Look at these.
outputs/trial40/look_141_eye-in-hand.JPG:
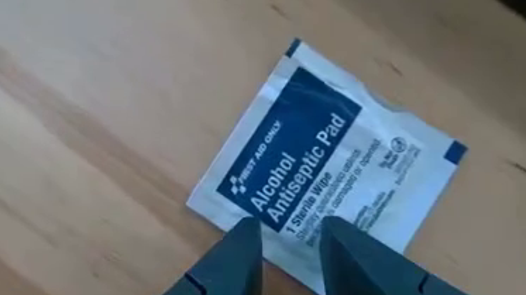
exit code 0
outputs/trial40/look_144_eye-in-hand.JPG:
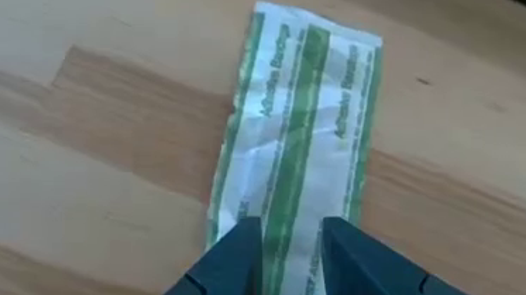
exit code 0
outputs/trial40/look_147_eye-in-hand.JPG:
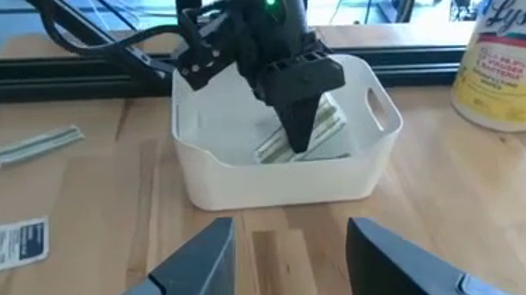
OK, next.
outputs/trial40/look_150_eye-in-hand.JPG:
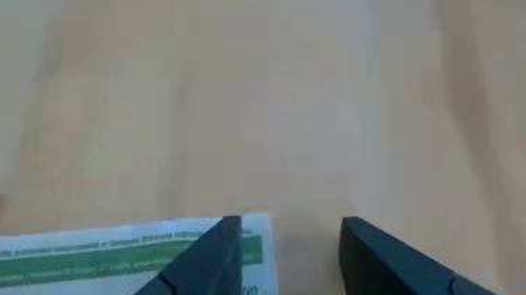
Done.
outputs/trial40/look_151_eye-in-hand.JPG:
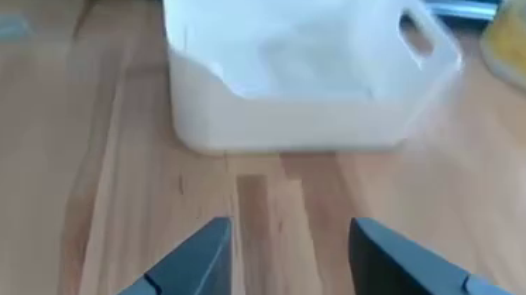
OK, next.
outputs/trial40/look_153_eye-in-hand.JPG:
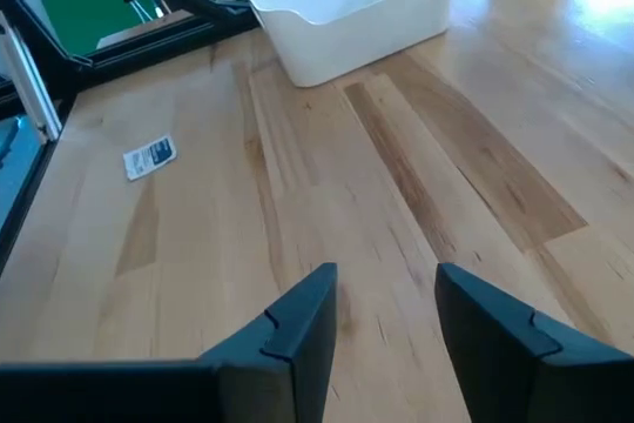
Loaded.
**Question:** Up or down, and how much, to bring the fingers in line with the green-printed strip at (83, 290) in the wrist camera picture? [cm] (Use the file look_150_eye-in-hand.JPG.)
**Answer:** 0.5 cm down

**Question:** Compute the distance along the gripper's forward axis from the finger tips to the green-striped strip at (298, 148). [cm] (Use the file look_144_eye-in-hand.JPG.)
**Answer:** 2.4 cm

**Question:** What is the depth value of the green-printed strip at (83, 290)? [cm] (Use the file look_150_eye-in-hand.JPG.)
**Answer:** 9.7 cm

